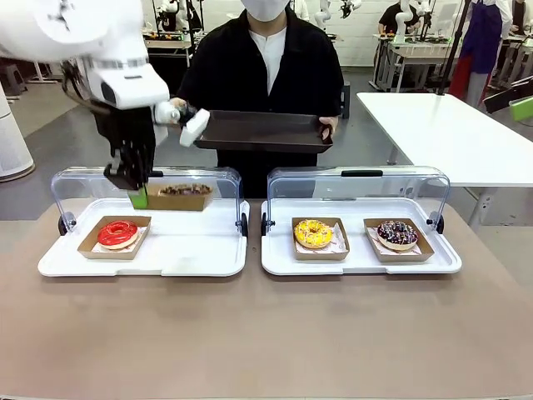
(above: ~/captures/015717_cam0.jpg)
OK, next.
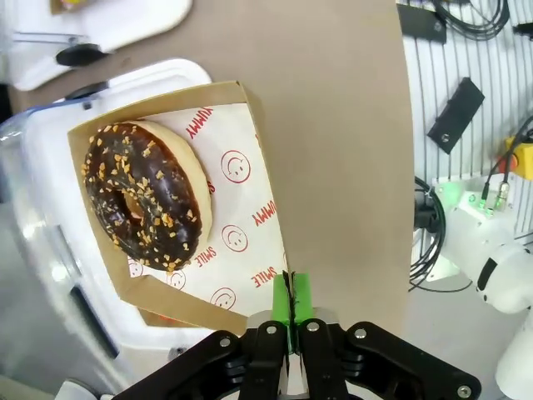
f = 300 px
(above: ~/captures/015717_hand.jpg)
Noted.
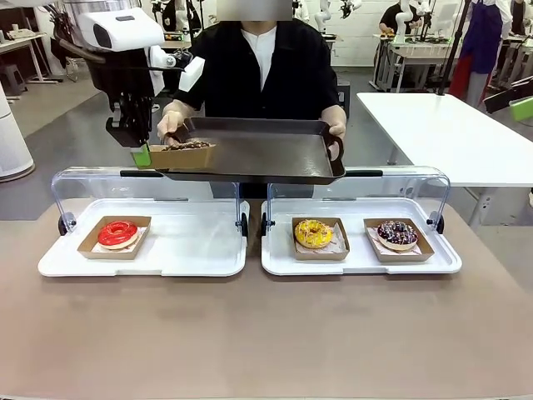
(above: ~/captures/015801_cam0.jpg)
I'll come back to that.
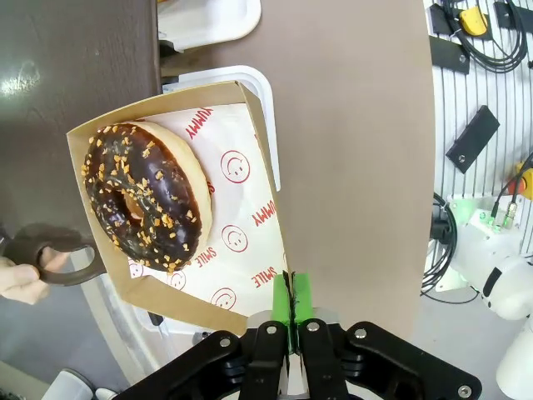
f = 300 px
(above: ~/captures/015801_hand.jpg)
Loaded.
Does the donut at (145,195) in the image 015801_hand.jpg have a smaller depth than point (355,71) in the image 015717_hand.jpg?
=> Yes
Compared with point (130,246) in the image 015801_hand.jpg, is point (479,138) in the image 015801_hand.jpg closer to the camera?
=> No
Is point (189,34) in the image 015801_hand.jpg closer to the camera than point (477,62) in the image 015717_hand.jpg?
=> Yes
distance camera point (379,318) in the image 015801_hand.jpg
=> Approximately 52.3 centimeters
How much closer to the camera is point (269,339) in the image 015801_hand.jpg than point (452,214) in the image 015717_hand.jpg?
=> 43.0 centimeters
